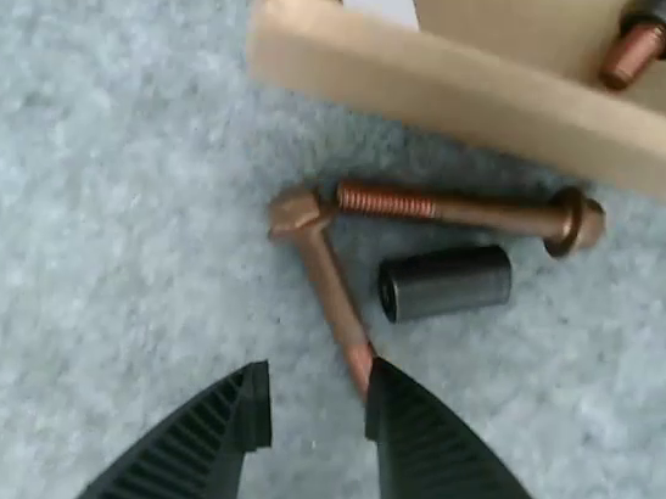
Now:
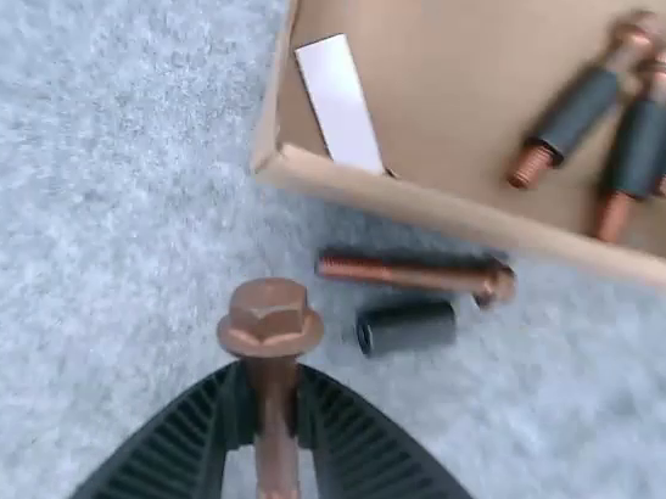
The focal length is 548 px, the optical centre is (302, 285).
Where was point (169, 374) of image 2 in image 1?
[145, 339]
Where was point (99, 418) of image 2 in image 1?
[56, 393]
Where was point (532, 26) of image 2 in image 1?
out of view
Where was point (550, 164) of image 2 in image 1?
[661, 56]
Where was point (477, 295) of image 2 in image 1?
[549, 238]
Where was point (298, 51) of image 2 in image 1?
out of view
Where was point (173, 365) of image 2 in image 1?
[150, 328]
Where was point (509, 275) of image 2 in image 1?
[596, 211]
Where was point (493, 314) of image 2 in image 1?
[566, 265]
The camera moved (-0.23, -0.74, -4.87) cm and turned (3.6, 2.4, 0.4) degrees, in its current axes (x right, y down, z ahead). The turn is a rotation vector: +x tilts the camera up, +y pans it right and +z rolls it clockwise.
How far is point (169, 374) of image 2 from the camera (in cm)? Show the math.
Match in image 1: (145, 339)
Lens distortion: small
Corrected for the turn = (145, 339) rotated by (-3.6, -2.4, -0.4) degrees = (119, 376)
Disparity in x = 119 − 169 = -50 px
Pixels from centre = 119 − 302 = -183 px
Depth = (focal length × move right − pixels from centre × move ahead) / disparity = (548 × (-0.23) − (-183) × (-4.87)) / (-50) = (-126.04 − 891.21) / (-50) = -1017.25 / (-50) = 20.3 cm
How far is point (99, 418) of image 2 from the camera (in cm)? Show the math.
Match in image 1: (56, 393)
Lens distortion: small
Corrected for the turn = (56, 393) rotated by (-3.6, -2.4, -0.4) degrees = (25, 434)
Disparity in x = 25 − 99 = -74 px
Pixels from centre = 25 − 302 = -277 px
Depth = (focal length × move right − pixels from centre × move ahead) / disparity = (548 × (-0.23) − (-277) × (-4.87)) / (-74) = (-126.04 − 1348.99) / (-74) = -1475.03 / (-74) = 19.9 cm
